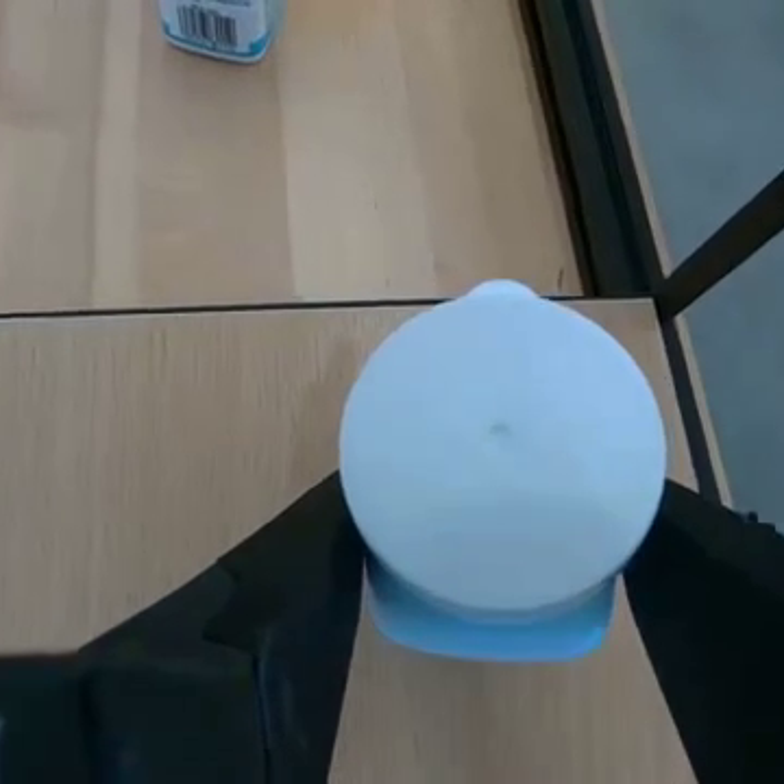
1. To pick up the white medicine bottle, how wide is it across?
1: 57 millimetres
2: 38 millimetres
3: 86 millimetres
2
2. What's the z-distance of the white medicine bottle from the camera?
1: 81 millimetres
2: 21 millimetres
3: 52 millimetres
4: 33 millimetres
1
